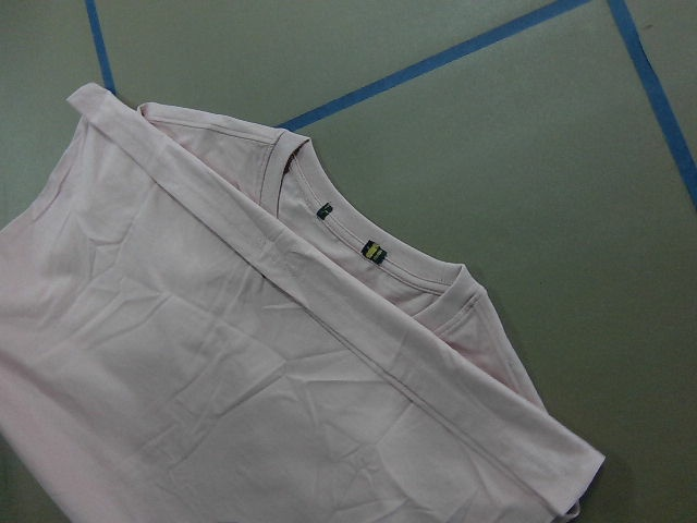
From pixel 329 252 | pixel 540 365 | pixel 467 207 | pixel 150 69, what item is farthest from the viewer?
pixel 150 69

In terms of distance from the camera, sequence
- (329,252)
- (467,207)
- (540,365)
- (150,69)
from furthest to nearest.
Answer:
(150,69) → (329,252) → (467,207) → (540,365)

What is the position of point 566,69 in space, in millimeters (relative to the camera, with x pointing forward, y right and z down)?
(340, 147, -129)

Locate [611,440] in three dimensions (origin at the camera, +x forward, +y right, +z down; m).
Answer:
(0.313, 0.163, 0.113)

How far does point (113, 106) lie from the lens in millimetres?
447

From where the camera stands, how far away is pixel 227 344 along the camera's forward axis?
39.5 centimetres

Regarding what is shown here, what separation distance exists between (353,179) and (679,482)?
28.6 cm

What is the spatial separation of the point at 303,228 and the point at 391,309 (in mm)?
92

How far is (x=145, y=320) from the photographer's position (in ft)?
1.370

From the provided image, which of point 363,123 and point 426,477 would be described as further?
point 363,123

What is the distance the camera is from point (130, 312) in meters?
0.422

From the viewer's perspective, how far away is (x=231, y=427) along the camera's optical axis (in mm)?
388

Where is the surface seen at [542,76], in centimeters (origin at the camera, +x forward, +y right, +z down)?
(34.4, 13.2, -12.5)

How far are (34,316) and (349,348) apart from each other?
11.64 inches

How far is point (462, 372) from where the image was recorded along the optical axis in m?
0.343

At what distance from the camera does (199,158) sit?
41.6 centimetres

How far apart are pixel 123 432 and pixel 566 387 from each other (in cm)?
34.2

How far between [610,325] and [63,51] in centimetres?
51.8

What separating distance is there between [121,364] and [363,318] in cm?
21.2

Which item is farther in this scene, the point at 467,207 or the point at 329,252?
the point at 329,252

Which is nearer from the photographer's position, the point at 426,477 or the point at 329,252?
the point at 426,477

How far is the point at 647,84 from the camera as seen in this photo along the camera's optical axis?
0.325 metres

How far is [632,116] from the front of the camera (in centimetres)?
32.6
